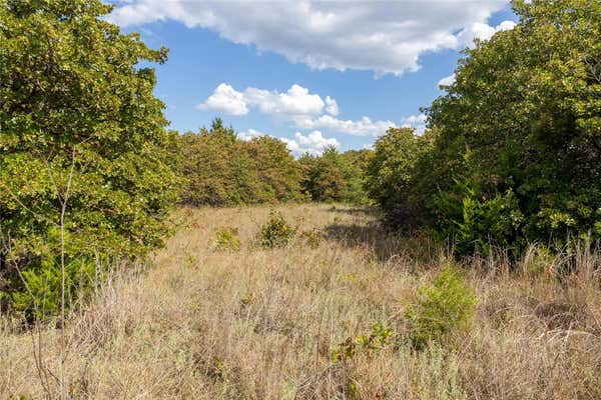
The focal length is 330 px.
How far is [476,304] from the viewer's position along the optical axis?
11.6ft

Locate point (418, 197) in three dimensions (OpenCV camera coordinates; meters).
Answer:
(3.56, -0.08, 9.89)

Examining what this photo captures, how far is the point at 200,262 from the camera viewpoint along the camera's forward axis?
239 inches

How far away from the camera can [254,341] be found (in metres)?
2.96

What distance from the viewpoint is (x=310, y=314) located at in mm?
3500

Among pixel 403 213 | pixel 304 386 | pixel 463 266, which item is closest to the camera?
pixel 304 386

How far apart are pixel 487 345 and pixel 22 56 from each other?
598 centimetres

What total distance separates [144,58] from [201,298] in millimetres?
4107

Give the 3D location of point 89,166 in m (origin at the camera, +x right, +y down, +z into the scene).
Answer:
(-3.07, -0.49, 4.77)

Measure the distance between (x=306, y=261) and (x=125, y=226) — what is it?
9.58 feet

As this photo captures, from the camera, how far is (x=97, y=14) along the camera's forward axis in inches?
197

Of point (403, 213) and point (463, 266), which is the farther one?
point (403, 213)

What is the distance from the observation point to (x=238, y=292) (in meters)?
4.08

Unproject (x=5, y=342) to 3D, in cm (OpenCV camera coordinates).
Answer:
(-259, 125, 288)

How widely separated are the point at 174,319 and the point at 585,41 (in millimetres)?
7657

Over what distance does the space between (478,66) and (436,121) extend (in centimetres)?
187

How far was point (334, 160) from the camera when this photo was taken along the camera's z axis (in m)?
33.5

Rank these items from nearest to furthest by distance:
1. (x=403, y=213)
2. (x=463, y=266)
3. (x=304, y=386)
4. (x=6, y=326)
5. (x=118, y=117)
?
1. (x=304, y=386)
2. (x=6, y=326)
3. (x=118, y=117)
4. (x=463, y=266)
5. (x=403, y=213)

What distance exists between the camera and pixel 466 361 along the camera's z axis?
107 inches

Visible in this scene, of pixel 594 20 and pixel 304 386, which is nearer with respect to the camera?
pixel 304 386

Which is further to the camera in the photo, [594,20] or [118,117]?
[594,20]

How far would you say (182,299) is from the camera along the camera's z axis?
12.9 feet

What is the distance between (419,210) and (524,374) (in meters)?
8.57
